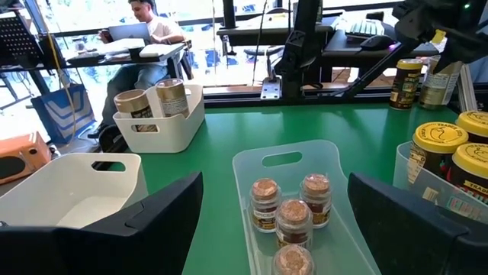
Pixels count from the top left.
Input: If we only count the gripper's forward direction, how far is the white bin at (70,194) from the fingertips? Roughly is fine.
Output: 223 mm from the fingertips.
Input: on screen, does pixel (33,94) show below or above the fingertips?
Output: In the image, pixel (33,94) is above the fingertips.
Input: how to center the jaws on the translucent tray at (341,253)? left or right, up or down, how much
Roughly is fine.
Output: The move is 99 mm right and 165 mm down.
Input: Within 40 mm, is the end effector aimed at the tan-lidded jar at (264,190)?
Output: No.
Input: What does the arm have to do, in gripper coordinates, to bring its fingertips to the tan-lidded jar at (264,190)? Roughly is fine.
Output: In gripper coordinates, the offset from the fingertips to the tan-lidded jar at (264,190) is 11 mm right, 97 mm down and 152 mm forward.
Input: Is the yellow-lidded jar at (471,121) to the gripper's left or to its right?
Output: Right for the yellow-lidded jar at (471,121).
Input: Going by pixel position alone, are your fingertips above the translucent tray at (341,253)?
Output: Yes.
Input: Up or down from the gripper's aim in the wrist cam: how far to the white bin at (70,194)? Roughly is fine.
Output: Roughly 149 mm down.
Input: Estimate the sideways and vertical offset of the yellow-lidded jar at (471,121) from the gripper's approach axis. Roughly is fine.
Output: To center the yellow-lidded jar at (471,121) on the tool axis, the gripper moves 253 mm right and 22 mm down.
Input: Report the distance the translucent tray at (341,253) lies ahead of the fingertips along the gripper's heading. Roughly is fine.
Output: The translucent tray at (341,253): 126 mm.
